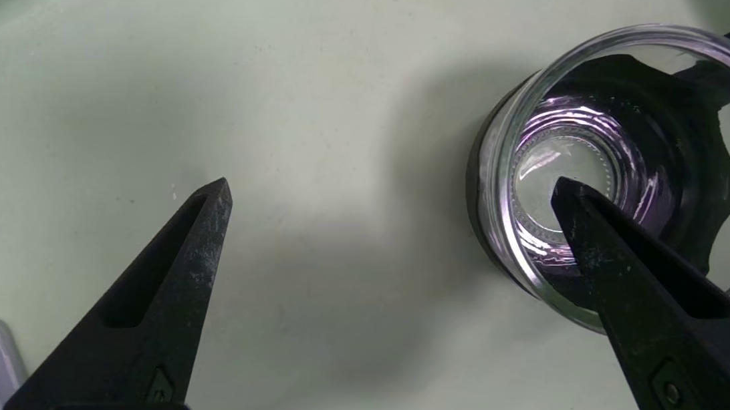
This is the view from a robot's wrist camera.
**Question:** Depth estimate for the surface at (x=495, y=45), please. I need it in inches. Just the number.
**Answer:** 6

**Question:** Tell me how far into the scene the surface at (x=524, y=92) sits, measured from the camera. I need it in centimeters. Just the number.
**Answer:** 11

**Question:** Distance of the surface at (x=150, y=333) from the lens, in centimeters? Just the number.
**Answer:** 7

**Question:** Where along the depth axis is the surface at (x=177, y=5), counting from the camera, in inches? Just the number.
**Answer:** 6

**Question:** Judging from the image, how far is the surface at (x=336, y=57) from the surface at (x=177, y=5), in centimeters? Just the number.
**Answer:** 6

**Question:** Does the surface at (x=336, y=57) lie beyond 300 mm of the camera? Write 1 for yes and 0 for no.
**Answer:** 0

